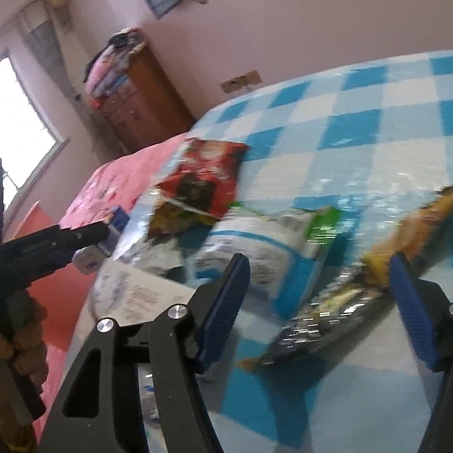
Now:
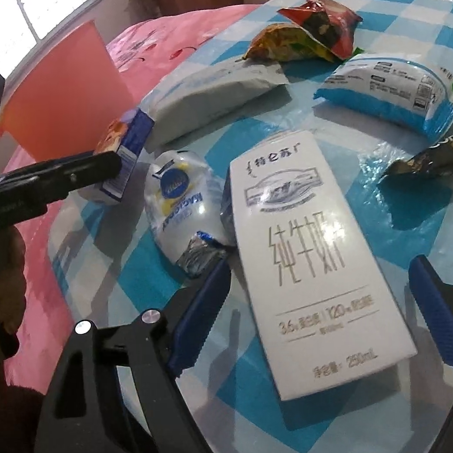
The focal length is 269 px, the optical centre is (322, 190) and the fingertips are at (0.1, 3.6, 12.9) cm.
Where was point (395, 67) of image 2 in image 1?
[235, 245]
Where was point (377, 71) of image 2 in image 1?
[220, 254]
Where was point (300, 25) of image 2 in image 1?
[173, 198]
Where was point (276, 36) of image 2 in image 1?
[164, 210]
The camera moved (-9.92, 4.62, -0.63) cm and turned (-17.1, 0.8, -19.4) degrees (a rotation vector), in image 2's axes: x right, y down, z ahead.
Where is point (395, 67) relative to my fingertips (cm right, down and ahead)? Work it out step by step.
Match in image 1: (235, 245)
Lens distortion: too large to triangulate
Depth ≈ 15.2 cm
Right of the camera ≈ 4.6 cm
Down from the camera ≈ -7.7 cm
From the fingertips = (right, down, depth) - fingertips = (4.6, -7.7, 15.2) - (0.1, 3.6, 12.9) = (4.5, -11.3, 2.3) cm
Between the fingers? no
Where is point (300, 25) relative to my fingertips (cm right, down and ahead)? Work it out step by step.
Match in image 1: (173, 198)
Lens distortion: too large to triangulate
Depth ≈ 20.1 cm
Right of the camera ≈ -1.9 cm
Down from the camera ≈ -14.3 cm
From the fingertips = (right, down, depth) - fingertips = (-1.9, -14.3, 20.1) - (0.1, 3.6, 12.9) = (-2.0, -17.9, 7.2) cm
Between the fingers? no
